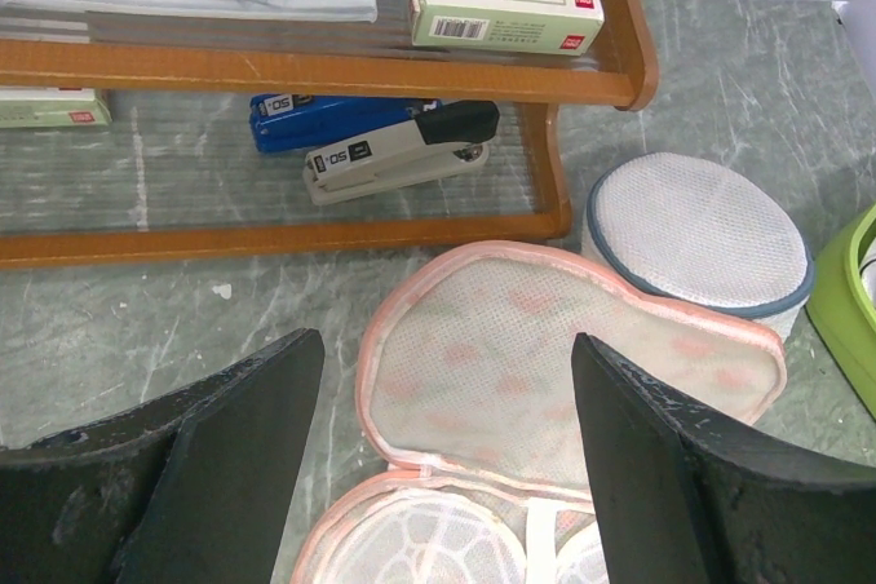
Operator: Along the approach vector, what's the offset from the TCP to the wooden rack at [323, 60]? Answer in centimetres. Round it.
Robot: Roughly 19 centimetres ahead of the tips.
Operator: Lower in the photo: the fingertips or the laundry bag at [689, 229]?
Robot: The fingertips are lower in the photo.
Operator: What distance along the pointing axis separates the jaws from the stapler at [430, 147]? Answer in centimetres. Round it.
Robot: Approximately 25 centimetres.
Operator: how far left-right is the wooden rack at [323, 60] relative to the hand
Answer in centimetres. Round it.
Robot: Around 7 centimetres left.
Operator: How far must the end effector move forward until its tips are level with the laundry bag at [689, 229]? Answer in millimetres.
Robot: 204 millimetres in the pointing direction.
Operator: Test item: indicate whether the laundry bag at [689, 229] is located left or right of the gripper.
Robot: Hmm, right.
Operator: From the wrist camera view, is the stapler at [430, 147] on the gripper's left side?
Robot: yes
